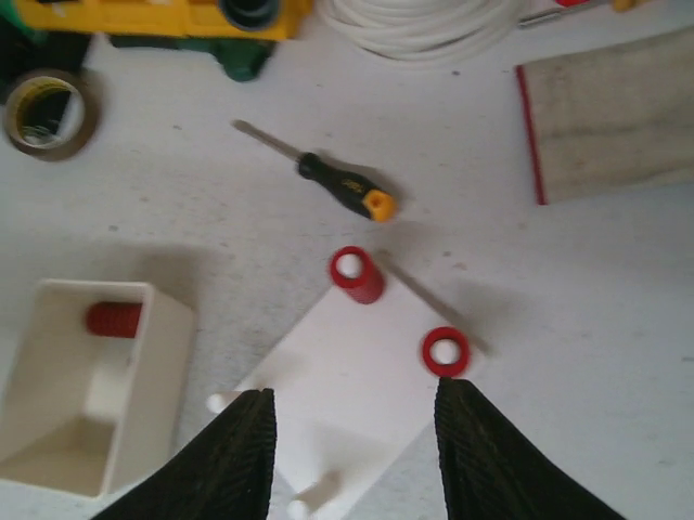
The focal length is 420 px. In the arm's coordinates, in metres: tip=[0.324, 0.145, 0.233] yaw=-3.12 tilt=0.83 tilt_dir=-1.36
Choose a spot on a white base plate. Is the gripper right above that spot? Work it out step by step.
White base plate: at (352, 384)
Going straight down, the gripper lands at: (416, 407)
Gap right in the image ≈ -0.046 m
Gap up in the image ≈ 0.017 m
Image right, in the arm's axes = (cos(yaw), sin(yaw)) = (cos(-3.12), sin(-3.12)) = (-1.000, -0.022)
Image up, in the arm's axes = (-sin(yaw), cos(yaw)) = (0.022, -1.000)
Move = gap right · image right + gap up · image up = -0.046 · (-1.000, -0.022) + 0.017 · (0.022, -1.000) = (0.046, -0.016) m
Goal = tip + move = (0.324, 0.145) + (0.046, -0.016) = (0.370, 0.129) m
Length of the move = √(0.046² + (-0.016)²) = 0.049 m
Lined up (within 0.02 m)? 0.049 ≥ 0.02, so no
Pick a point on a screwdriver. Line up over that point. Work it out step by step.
Screwdriver: at (355, 192)
Going straight down, the gripper lands at: (416, 407)
Gap right in the image ≈ -0.038 m
Gap up in the image ≈ 0.162 m
Image right, in the arm's axes = (cos(yaw), sin(yaw)) = (cos(-3.12), sin(-3.12)) = (-1.000, -0.022)
Image up, in the arm's axes = (-sin(yaw), cos(yaw)) = (0.022, -1.000)
Move = gap right · image right + gap up · image up = -0.038 · (-1.000, -0.022) + 0.162 · (0.022, -1.000) = (0.042, -0.161) m
Goal = tip + move = (0.324, 0.145) + (0.042, -0.161) = (0.366, -0.016) m
Length of the move = √(0.042² + (-0.161)²) = 0.166 m
Lined up before the move (within 0.02 m)? 0.166 ≥ 0.02, so no
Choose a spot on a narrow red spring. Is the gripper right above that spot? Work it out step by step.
Narrow red spring: at (110, 319)
Going straight down, the gripper lands at: (416, 407)
Gap right in the image ≈ -0.248 m
Gap up in the image ≈ 0.070 m
Image right, in the arm's axes = (cos(yaw), sin(yaw)) = (cos(-3.12), sin(-3.12)) = (-1.000, -0.022)
Image up, in the arm's axes = (-sin(yaw), cos(yaw)) = (0.022, -1.000)
Move = gap right · image right + gap up · image up = -0.248 · (-1.000, -0.022) + 0.070 · (0.022, -1.000) = (0.250, -0.065) m
Goal = tip + move = (0.324, 0.145) + (0.250, -0.065) = (0.574, 0.080) m
Length of the move = √(0.250² + (-0.065)²) = 0.258 m
Lined up (within 0.02 m)? 0.258 ≥ 0.02, so no
